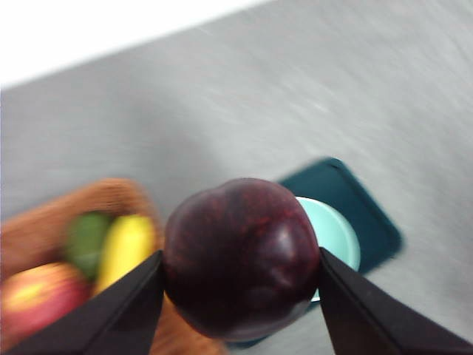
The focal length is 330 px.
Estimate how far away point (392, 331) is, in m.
0.07
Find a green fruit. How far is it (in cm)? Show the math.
Location: (88, 240)
Edge pixels: (77, 268), (95, 211)
Size in the image = √((95 − 77)² + (268 − 211)²) = 60 px
Real size ≈ 6.4 cm
Depth = focal length × real size ÷ size in the image = 330 × 6.4 ÷ 60 = 35.2 cm
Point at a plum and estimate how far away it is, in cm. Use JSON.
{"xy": [241, 254], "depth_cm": 9.8}
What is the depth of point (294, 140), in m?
0.51
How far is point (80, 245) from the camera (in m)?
0.36
